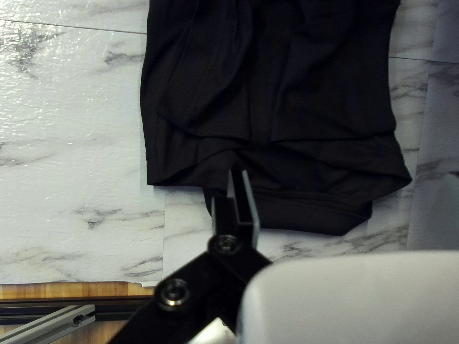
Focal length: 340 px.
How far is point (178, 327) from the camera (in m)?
0.091
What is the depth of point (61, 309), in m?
0.379
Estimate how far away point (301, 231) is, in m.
0.384
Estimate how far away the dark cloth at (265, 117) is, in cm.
37.4
